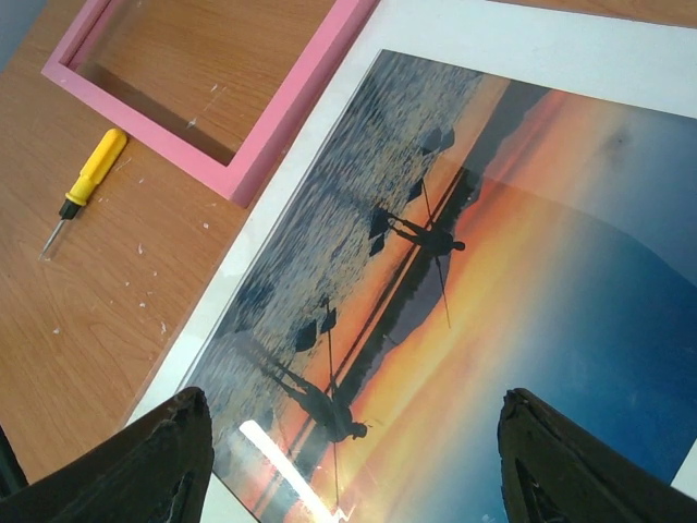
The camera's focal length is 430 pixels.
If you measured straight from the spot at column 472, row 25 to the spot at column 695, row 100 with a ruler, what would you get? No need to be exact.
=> 14 centimeters
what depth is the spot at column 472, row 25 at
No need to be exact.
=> 28 centimeters
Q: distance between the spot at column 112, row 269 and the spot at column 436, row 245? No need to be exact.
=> 29 centimeters
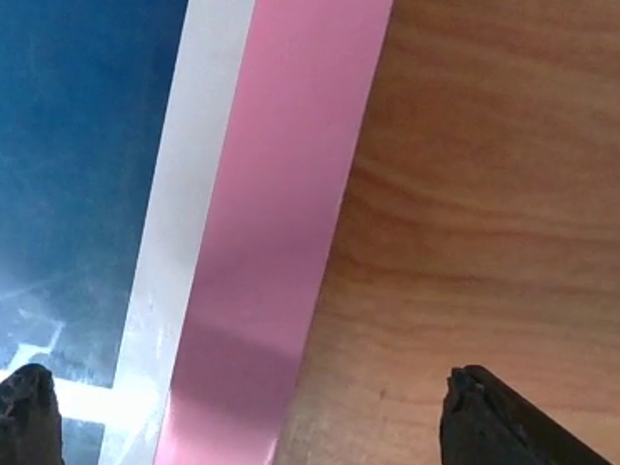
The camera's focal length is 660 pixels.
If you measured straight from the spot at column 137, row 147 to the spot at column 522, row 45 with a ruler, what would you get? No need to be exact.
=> 7 centimeters
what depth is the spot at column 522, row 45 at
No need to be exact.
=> 12 centimeters
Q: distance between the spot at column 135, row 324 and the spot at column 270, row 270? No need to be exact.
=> 3 centimeters
